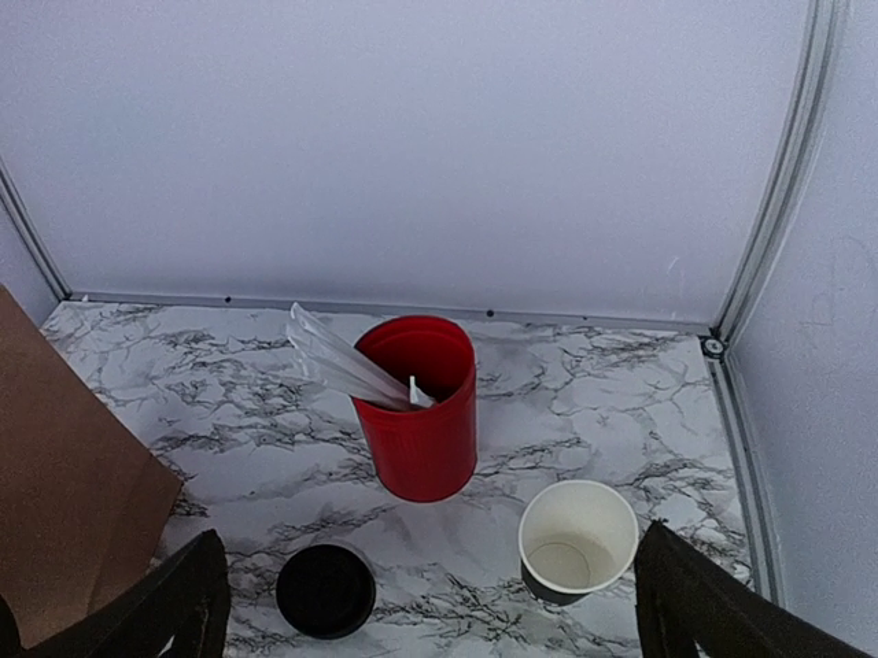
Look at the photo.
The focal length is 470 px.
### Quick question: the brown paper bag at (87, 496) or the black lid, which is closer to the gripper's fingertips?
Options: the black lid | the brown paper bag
the black lid

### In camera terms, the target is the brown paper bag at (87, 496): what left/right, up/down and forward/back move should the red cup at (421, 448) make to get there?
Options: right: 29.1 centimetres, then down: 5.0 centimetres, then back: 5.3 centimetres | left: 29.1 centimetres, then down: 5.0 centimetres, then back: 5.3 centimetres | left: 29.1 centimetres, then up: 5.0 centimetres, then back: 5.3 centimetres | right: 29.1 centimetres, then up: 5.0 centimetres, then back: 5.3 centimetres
left: 29.1 centimetres, then down: 5.0 centimetres, then back: 5.3 centimetres

